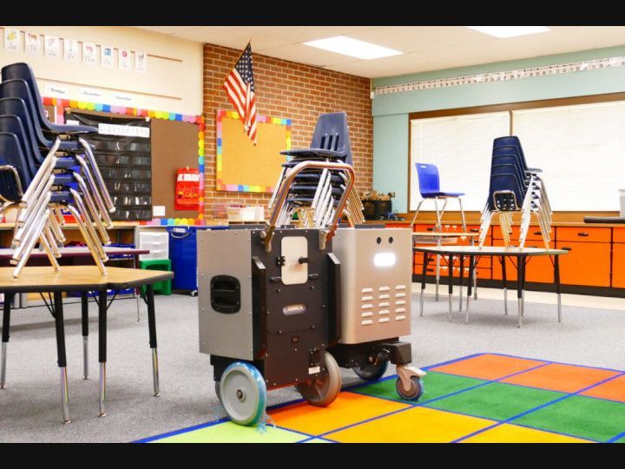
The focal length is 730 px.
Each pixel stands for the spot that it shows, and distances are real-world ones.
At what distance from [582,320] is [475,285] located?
1.75m

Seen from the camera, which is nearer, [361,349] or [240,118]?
[361,349]

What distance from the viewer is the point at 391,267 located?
11.1ft

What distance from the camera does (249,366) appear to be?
285 centimetres

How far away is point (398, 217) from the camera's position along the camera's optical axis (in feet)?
33.2

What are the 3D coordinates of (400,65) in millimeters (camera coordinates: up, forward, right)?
(2216, 9602, 1157)

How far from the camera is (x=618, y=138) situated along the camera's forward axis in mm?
8438

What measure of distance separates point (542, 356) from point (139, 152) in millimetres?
4953

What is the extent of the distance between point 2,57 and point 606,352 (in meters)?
5.67

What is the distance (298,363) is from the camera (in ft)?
9.84

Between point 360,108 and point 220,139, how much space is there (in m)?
2.70

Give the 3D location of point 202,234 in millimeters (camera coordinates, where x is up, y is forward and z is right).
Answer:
(-2, 3039, -456)

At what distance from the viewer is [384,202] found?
395 inches

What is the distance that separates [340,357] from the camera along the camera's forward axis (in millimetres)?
3338

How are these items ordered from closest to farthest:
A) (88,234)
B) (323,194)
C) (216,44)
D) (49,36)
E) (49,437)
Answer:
(49,437) → (88,234) → (323,194) → (49,36) → (216,44)

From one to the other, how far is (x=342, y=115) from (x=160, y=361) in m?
2.16

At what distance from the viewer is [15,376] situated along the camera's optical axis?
12.5 ft

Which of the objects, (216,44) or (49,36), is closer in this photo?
(49,36)

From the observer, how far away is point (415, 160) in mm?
10281

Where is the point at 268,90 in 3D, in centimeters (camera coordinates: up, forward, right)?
(179, 912, -55)

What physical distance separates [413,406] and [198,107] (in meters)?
5.93

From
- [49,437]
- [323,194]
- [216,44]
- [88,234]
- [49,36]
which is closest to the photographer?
[49,437]

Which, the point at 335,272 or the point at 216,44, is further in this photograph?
the point at 216,44
